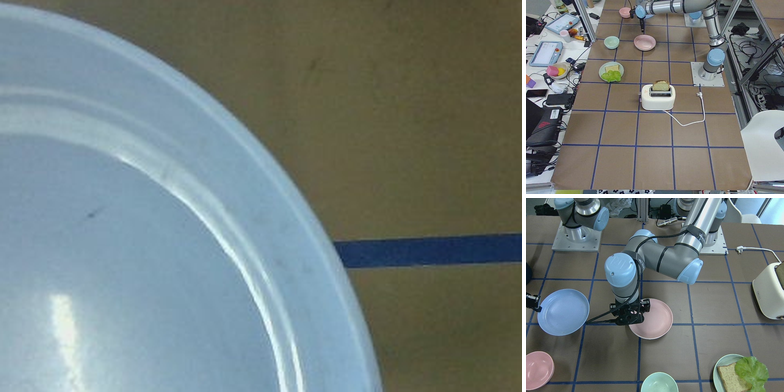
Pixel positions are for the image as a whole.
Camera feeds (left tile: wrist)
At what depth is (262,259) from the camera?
7.09 inches

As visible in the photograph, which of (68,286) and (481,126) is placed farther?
(481,126)

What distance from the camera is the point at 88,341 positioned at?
19.5 cm

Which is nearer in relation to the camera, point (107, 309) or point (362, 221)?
point (107, 309)

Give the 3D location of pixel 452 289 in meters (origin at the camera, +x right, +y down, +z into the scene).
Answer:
(0.066, 0.032, 0.244)

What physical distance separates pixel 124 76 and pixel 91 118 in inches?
0.53

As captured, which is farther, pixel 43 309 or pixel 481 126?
pixel 481 126

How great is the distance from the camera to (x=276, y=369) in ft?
0.60

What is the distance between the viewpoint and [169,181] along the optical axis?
0.18 meters

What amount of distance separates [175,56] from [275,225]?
10.6 cm

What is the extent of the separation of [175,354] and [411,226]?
0.10 metres

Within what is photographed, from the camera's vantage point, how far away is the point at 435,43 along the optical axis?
0.23 meters

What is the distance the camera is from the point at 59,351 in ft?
0.65

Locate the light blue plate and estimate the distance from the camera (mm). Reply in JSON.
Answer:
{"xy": [56, 336], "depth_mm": 197}

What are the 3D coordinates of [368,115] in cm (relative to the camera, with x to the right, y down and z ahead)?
(3.7, -2.7, 24.3)

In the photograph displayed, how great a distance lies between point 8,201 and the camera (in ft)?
0.63

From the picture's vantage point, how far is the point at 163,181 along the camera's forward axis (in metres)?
0.18

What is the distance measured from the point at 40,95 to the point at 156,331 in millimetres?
66
